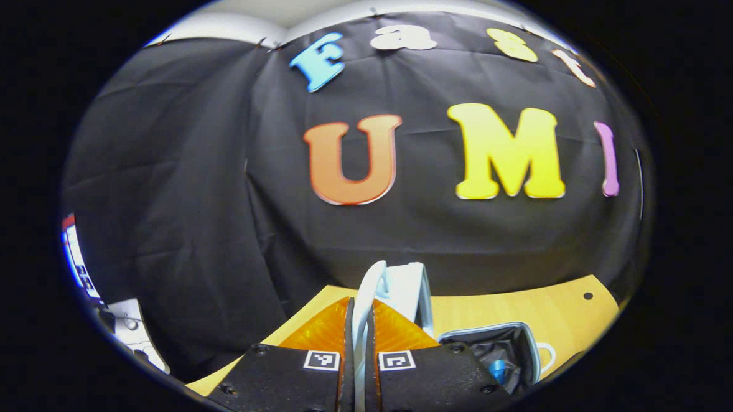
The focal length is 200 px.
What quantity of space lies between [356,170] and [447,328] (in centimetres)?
55.9

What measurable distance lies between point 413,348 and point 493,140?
54.2 centimetres

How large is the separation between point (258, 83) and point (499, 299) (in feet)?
4.232

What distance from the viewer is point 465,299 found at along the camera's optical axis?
18.87 inches

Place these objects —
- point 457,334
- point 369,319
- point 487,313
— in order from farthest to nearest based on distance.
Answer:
point 487,313, point 457,334, point 369,319

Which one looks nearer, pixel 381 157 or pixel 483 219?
pixel 483 219

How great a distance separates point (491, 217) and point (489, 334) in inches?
12.97

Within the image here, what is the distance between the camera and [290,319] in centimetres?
43.9

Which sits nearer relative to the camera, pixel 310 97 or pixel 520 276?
pixel 520 276

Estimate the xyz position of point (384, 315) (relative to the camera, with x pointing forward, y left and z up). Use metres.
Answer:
(0.106, -0.012, -0.077)

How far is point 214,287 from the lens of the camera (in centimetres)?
48.9

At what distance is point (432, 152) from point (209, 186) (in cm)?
71.7

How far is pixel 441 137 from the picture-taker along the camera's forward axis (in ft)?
1.562

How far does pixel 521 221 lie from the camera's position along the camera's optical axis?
0.407 meters

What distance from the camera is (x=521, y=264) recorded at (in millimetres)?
419

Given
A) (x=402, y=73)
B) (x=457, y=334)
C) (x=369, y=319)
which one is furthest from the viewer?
(x=402, y=73)

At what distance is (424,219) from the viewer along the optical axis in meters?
0.515

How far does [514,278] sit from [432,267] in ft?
0.909

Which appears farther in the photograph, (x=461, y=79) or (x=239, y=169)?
(x=239, y=169)

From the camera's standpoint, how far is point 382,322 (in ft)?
0.315

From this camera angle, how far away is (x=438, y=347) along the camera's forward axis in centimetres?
6.0

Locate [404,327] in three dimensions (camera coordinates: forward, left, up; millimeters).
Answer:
(90, -21, -76)

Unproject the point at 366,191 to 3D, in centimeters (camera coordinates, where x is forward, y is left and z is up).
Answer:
(57.2, 0.1, 4.8)
